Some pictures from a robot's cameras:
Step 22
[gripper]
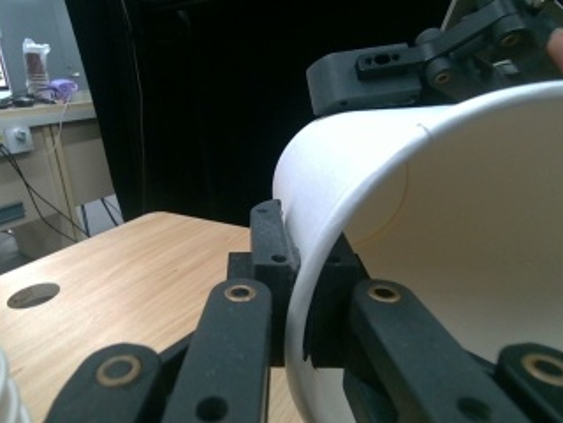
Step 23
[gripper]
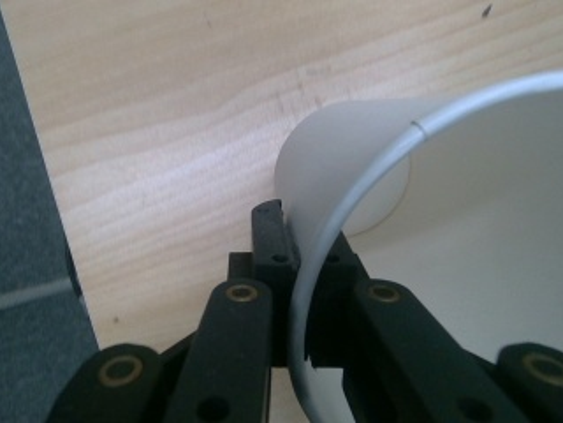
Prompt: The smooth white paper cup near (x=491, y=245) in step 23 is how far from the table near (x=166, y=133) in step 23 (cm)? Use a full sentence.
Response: Measured point to point, the table near (x=166, y=133) in step 23 and the smooth white paper cup near (x=491, y=245) in step 23 are 15.8 centimetres apart.

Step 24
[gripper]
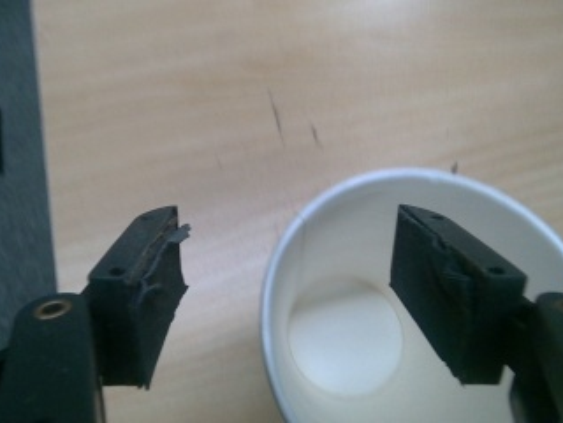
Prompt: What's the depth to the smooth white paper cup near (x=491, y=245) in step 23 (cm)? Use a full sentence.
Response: From the lens, the smooth white paper cup near (x=491, y=245) in step 23 is about 15.8 centimetres away.

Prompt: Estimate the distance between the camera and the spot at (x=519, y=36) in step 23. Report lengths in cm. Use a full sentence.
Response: The distance from the camera to the spot at (x=519, y=36) in step 23 is 20.8 centimetres.

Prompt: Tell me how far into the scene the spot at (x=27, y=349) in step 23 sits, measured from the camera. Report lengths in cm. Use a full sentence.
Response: As far as I can tell, the spot at (x=27, y=349) in step 23 is 94.8 centimetres from the camera.

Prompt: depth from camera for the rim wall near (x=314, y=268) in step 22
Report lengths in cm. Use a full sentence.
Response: The distance from the camera to the rim wall near (x=314, y=268) in step 22 comes out to 7.7 centimetres.

